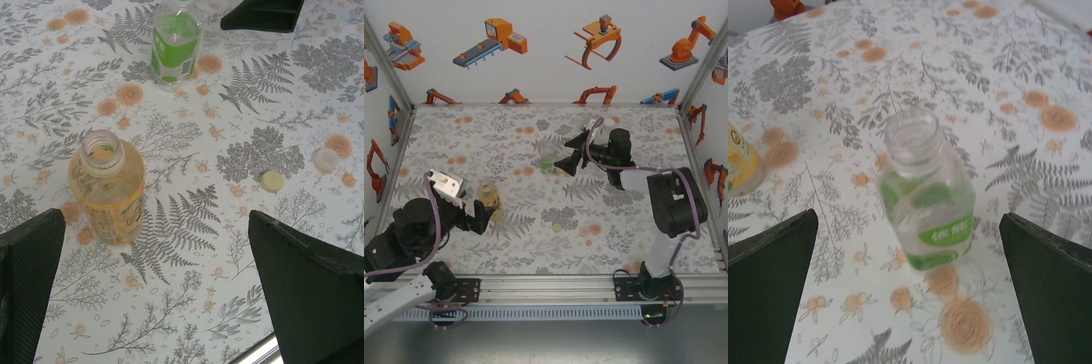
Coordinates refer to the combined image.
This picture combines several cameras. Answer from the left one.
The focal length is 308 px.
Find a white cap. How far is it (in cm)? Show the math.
Position in the image: (325, 158)
Opposite edges: (320, 148), (332, 172)
Apparent size = √((332 - 320)² + (172 - 148)²) = 27 px
Actual size ≈ 3.8 cm
Distance from the camera = focal length · actual size / apparent size = 308 · 3.8 / 27 = 43.3 cm
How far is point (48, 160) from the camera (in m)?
0.433
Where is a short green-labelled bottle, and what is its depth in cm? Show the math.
Position in the image: (177, 42)
Opposite edges: (152, 34), (200, 36)
Apparent size = √((200 - 152)² + (36 - 34)²) = 48 px
Actual size ≈ 6.4 cm
Distance from the camera = focal length · actual size / apparent size = 308 · 6.4 / 48 = 41.1 cm
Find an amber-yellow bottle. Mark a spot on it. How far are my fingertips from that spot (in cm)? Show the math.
Where the fingertips would meet: at (154, 215), depth ≈ 14.9 cm
Amber-yellow bottle: at (106, 188), depth ≈ 22.8 cm
Forward = object depth - fingertip depth = 22.8 - 14.9 = 7.9 cm
Right of the fingertips ≈ -3.5 cm
Down from the fingertips ≈ -1.0 cm
Distance = √(forward² + right² + down²) = √(7.9² + (-3.5)² + (-1.0)²) = 8.7 cm
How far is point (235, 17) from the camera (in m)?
0.336
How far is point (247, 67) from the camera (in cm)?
51.0
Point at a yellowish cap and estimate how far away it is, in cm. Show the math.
Position in the image: (271, 180)
Opposite edges: (259, 181), (285, 181)
Apparent size = 285 - 259 = 26 px
Actual size ≈ 3.5 cm
Distance from the camera = focal length · actual size / apparent size = 308 · 3.5 / 26 = 41.5 cm
